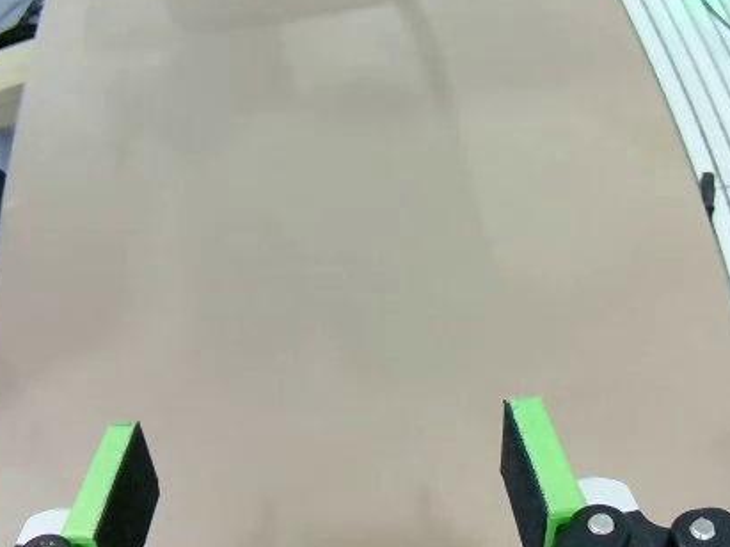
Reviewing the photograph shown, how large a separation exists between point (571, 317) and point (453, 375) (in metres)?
0.095

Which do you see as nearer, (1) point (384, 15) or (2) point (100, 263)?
(2) point (100, 263)

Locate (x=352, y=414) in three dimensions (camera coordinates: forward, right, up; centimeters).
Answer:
(43.6, -0.8, -9.7)

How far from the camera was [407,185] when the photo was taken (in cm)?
49.6

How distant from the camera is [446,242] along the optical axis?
0.476m

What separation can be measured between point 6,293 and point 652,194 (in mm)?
541

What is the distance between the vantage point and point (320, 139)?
51.9 centimetres

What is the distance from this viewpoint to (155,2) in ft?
1.966

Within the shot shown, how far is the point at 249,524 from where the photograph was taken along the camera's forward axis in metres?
0.413

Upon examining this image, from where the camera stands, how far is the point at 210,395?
44.9cm

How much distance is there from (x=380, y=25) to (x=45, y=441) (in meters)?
0.456

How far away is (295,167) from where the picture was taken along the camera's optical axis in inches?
20.09

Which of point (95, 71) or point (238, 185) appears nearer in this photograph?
point (238, 185)

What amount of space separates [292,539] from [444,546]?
0.333 ft

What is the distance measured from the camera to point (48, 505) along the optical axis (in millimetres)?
425

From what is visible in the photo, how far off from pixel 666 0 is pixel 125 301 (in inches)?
28.59

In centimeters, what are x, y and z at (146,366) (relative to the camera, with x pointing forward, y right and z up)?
(46.0, -16.2, -7.1)

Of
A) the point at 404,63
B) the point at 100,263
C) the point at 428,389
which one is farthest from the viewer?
the point at 404,63

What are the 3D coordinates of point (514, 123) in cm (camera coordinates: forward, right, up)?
(50.8, 12.3, 12.1)

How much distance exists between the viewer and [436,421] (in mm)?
430

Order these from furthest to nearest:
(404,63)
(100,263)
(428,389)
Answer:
1. (404,63)
2. (100,263)
3. (428,389)

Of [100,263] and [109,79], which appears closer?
[100,263]

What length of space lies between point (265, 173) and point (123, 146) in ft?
0.456
